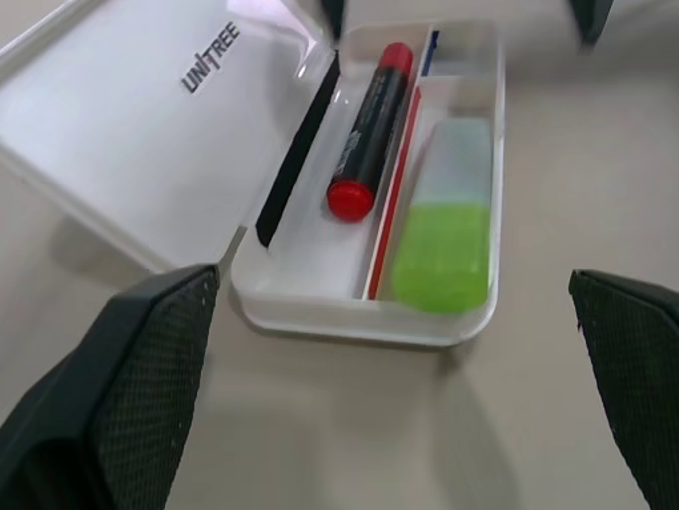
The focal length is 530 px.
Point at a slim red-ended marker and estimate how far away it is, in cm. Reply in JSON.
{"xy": [354, 181], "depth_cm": 18.4}
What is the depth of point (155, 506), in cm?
7.2
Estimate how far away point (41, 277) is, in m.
0.205
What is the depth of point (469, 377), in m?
0.149
